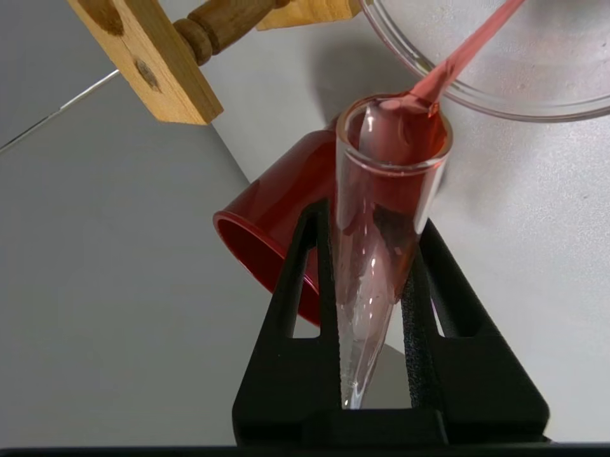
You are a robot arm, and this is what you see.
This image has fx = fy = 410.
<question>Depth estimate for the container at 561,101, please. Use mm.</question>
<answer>96</answer>
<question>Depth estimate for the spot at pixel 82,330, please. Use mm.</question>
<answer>354</answer>
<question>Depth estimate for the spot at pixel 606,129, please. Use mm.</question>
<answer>131</answer>
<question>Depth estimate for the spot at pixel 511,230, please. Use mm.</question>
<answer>199</answer>
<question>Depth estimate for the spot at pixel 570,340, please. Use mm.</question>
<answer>229</answer>
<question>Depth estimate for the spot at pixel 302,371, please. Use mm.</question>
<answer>75</answer>
